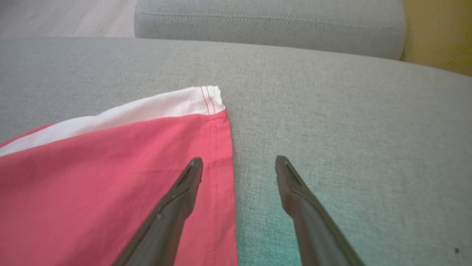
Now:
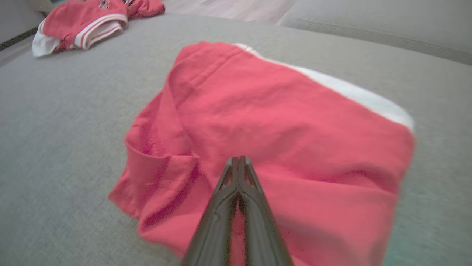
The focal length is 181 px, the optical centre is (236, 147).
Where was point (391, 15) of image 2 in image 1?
out of view
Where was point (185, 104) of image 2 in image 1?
out of view
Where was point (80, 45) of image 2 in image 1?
out of view
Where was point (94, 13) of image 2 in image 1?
out of view
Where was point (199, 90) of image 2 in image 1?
out of view
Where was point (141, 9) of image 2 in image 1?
out of view
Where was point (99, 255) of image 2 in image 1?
out of view
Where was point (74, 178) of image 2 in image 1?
out of view
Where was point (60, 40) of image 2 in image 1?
out of view
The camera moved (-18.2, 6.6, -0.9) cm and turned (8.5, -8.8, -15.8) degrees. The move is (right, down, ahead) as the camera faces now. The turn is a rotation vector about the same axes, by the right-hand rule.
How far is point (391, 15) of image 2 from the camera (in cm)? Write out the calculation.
Match in image 1: out of view, so can't triangulate
Estimated depth ≈ 35.3 cm
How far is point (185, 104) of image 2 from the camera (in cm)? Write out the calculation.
Match in image 1: out of view, so can't triangulate
Estimated depth ≈ 12.0 cm
